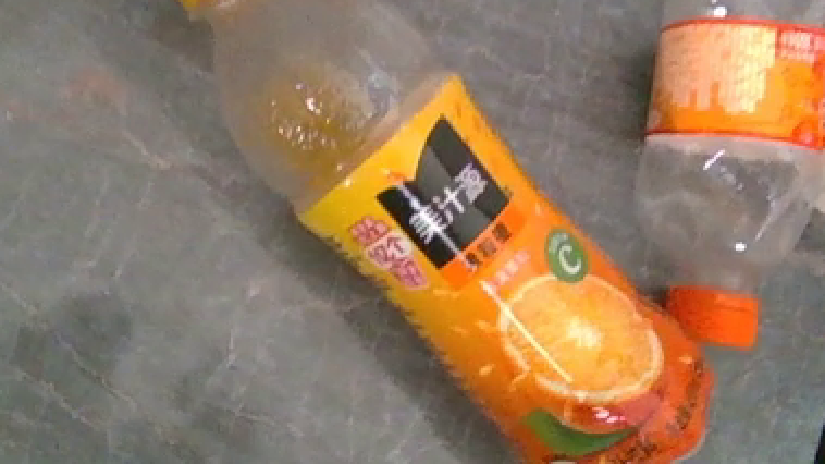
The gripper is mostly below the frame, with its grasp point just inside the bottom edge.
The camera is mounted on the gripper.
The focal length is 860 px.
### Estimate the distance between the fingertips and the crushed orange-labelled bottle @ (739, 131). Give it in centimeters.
Distance is 22.8 centimeters.

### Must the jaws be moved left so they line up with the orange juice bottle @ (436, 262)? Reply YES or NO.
NO

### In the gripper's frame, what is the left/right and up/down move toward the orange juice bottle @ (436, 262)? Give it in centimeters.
It's 1.2 centimeters right and 6.2 centimeters down.

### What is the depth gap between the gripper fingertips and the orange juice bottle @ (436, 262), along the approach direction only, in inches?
About 4.9 inches, forward only.

